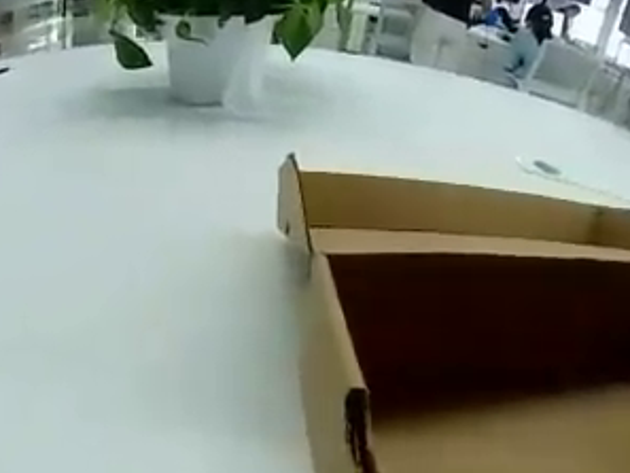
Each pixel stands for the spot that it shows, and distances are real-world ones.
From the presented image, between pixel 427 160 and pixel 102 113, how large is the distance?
0.439 metres

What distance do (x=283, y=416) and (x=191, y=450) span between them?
4.8 centimetres

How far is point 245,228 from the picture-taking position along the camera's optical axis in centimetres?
34.2

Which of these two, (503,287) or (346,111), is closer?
(503,287)

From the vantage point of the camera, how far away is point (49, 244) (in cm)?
30.5

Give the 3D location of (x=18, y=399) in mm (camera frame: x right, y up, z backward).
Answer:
(-165, -78, -192)

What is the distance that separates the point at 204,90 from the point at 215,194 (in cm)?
26.2

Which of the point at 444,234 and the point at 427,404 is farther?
the point at 444,234

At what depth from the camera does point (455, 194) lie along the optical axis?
1.010 ft

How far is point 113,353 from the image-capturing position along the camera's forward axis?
227 millimetres

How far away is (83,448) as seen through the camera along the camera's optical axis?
0.577 feet

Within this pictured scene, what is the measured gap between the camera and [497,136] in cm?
63.6

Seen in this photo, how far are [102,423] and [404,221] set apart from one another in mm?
229

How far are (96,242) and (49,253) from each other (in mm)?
39

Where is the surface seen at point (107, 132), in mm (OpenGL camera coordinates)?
(-256, 133, -498)

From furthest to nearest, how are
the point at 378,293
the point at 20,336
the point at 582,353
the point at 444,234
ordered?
1. the point at 444,234
2. the point at 20,336
3. the point at 582,353
4. the point at 378,293

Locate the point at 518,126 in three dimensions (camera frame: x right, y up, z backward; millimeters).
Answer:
(348, 205, -714)

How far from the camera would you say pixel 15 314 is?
0.796 feet

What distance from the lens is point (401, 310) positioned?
0.580 ft

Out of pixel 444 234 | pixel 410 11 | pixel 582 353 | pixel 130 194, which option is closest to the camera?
pixel 582 353

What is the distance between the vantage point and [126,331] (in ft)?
0.795

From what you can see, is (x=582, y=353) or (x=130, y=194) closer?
(x=582, y=353)

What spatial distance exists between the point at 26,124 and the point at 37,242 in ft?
1.134
